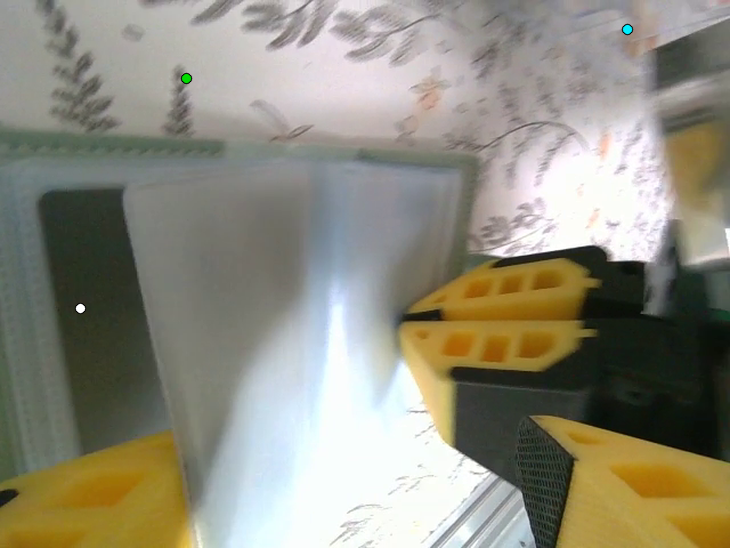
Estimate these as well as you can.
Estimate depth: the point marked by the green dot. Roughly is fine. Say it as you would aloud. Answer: ten centimetres
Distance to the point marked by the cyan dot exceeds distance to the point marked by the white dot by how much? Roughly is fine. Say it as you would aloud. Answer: seventeen centimetres
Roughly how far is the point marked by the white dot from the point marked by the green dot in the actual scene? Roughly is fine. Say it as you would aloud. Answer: five centimetres
